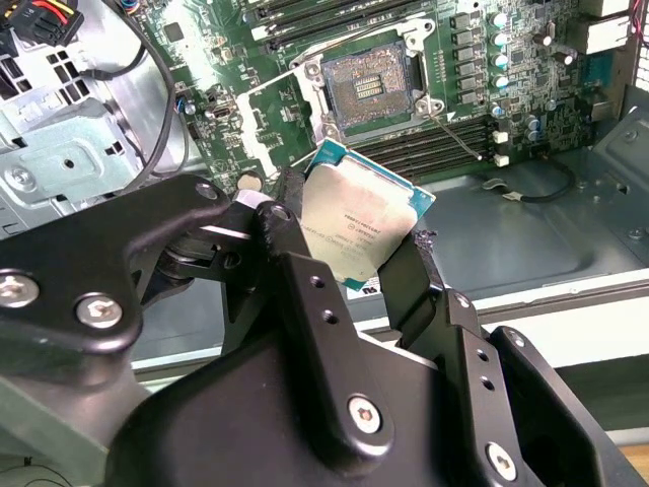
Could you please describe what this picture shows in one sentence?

A black robotic gripper holds a processor chip near an open socket on a green motherboard inside a computer case.

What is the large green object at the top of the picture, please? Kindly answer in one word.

Motherboard

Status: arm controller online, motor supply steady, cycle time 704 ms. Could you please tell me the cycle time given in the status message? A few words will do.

704 ms

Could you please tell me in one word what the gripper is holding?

CPU

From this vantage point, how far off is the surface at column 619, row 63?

Around 26.0 cm.

